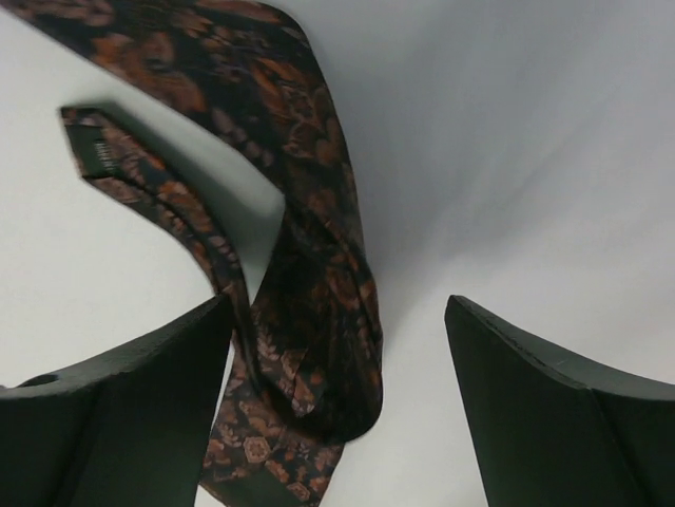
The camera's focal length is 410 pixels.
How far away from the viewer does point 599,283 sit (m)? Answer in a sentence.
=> It's roughly 0.177 m from the lens.
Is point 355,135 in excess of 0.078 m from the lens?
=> yes
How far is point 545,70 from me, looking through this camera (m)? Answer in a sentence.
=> I'd estimate 0.142 m.
